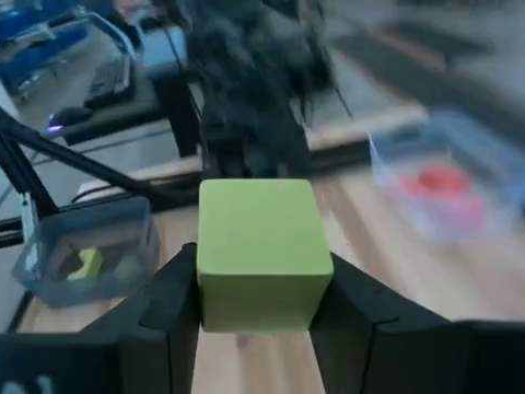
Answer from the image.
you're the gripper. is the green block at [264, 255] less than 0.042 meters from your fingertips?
Yes
